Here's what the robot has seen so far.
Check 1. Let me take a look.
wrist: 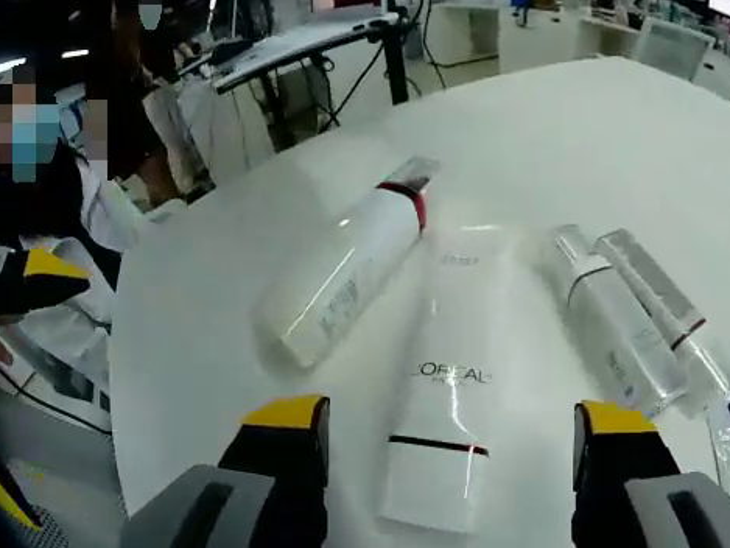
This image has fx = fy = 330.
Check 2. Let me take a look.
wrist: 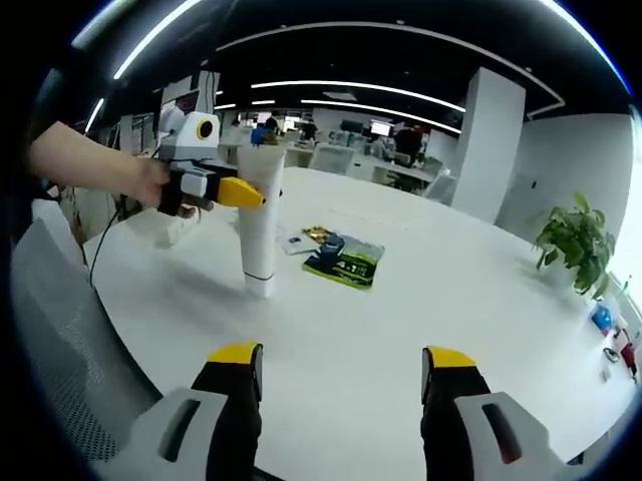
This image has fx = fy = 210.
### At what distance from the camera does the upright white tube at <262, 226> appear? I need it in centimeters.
21.9

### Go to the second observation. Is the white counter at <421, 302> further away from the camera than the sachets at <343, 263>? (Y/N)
N.

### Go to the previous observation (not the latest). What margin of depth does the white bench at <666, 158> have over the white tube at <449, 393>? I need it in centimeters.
10.2

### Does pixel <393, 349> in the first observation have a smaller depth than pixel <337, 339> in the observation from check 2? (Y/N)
Y.

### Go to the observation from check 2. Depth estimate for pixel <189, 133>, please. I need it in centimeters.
18.4

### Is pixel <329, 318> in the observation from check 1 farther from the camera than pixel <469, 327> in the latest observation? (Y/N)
N.

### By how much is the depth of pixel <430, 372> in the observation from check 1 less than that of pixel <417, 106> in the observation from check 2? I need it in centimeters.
430.9

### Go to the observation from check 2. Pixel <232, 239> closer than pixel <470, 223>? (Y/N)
Y.

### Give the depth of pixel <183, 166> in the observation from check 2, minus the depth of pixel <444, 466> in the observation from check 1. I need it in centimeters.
7.8

